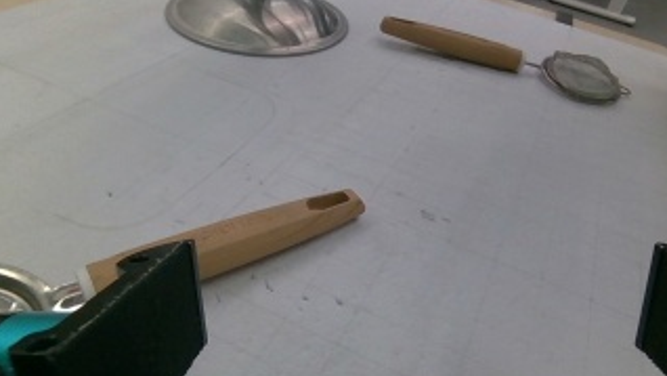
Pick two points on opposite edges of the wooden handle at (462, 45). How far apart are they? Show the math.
Physical size ≈ 11.8 cm
Endpoints: (383, 23), (520, 62)
Size in the image = √((520 - 383)² + (62 - 23)²) = 142 px
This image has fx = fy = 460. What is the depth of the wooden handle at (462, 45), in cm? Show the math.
Depth = focal length · physical size / size in the image = 460 · 11.8 / 142 = 38.2 cm
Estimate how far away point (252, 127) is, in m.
0.273
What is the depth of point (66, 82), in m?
0.277
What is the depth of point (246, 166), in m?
0.247
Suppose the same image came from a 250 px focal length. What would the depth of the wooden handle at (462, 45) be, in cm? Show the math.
Depth = focal length · physical size / size in the image = 250 · 11.8 / 142 = 20.8 cm
